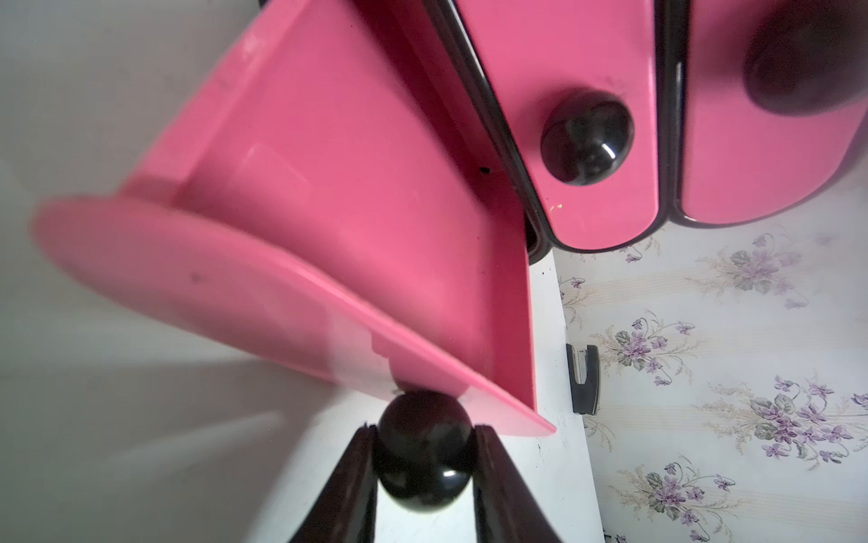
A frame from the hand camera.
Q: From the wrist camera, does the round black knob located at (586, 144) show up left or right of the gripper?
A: Right
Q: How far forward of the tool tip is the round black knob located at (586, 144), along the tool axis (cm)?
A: 5.1cm
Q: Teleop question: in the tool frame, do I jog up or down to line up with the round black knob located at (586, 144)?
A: Up
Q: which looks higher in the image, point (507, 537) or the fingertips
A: The fingertips
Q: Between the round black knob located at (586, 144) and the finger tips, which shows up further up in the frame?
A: The round black knob located at (586, 144)
